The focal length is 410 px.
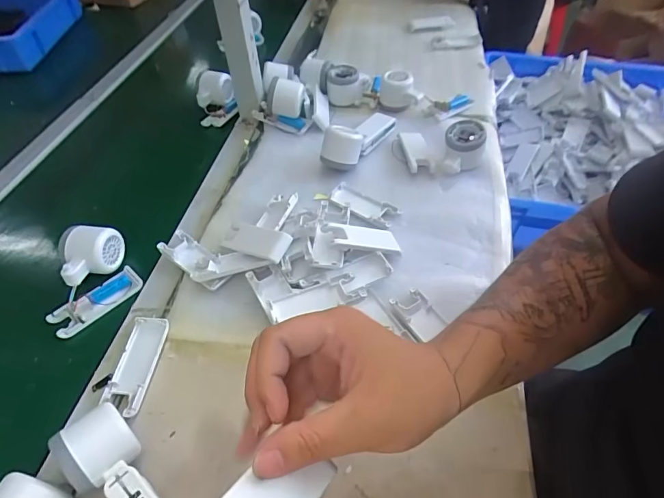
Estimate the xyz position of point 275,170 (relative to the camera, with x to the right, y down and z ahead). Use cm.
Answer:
(-8.9, -12.4, 65.8)

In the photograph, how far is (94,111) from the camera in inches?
33.71

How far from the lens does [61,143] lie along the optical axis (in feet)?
2.847

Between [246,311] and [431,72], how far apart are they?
779 millimetres

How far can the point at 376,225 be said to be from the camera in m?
0.565

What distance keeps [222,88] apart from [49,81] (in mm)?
541

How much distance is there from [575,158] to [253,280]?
28.12 inches

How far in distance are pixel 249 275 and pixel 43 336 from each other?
0.801ft

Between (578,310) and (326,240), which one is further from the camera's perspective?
(326,240)

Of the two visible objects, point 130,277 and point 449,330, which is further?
point 130,277

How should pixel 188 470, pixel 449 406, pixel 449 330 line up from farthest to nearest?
pixel 188 470 → pixel 449 330 → pixel 449 406

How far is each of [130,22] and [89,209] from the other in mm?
629

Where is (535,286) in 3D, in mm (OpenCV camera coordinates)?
(155, 29, 316)

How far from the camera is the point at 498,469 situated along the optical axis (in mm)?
377

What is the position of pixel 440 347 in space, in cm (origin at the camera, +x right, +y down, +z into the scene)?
(7.2, 6.5, 27.5)

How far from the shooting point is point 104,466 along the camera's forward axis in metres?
0.349

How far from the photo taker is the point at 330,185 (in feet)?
2.037

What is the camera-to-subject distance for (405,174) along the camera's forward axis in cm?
62.8

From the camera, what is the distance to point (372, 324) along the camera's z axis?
0.849 ft

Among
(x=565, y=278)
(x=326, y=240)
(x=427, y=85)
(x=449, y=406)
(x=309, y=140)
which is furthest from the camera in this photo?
(x=427, y=85)

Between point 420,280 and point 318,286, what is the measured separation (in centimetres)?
12.7

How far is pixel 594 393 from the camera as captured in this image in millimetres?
385

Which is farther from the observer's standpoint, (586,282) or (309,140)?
(309,140)
